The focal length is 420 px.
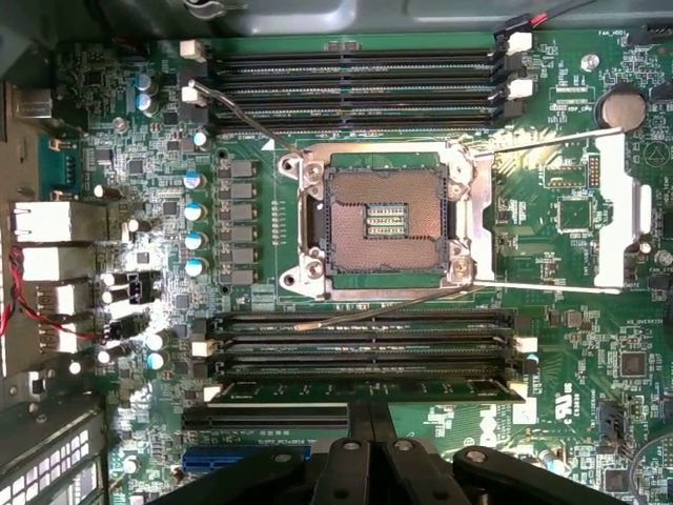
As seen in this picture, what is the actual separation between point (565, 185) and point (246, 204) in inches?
6.09

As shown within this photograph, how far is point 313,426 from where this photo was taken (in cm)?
20.3

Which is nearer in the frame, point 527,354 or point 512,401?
point 512,401

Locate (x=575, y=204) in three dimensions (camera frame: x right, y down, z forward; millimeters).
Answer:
(117, -26, 200)

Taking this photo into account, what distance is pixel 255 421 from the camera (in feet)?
0.655

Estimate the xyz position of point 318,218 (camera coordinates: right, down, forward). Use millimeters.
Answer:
(-9, -19, 202)

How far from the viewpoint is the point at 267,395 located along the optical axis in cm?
18.4

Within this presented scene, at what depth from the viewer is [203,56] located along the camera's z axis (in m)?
0.187

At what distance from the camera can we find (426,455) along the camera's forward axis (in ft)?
0.332

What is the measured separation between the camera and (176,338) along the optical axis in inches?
8.12

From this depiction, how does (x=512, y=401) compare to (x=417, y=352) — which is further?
(x=417, y=352)

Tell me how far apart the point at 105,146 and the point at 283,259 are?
0.105 m

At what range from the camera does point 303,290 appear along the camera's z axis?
20.4cm

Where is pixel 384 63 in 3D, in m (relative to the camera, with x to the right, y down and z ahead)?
(0.023, -0.093, 0.198)

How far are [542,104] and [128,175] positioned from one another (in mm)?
205

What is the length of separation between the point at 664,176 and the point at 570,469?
0.151 metres

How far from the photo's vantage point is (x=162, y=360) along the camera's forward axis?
199 millimetres

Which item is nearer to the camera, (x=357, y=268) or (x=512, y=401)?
(x=512, y=401)

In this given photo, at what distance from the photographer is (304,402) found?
177 mm

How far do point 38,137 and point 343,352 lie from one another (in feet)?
0.577
